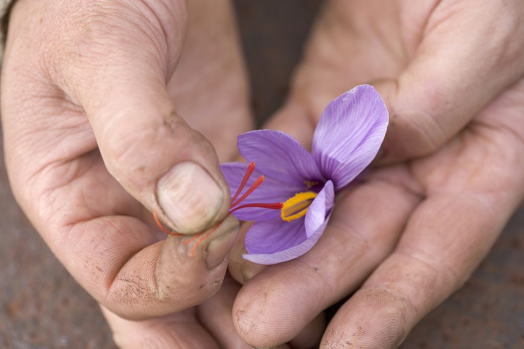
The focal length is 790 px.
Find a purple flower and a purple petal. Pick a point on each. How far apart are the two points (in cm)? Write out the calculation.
Purple flower: at (302, 176), depth ≈ 21.4 cm
Purple petal: at (350, 134), depth ≈ 19.9 cm
Offset across the image ≈ 1.6 cm
Depth offset = 21.4 - 19.9 = 1.5 cm
Distance = sqrt(offset across the image^2 + depth offset^2) = sqrt(1.6^2 + 1.5^2) = 2.2 cm
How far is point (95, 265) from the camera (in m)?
0.195
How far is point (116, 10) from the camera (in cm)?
19.1
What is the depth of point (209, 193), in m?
0.163
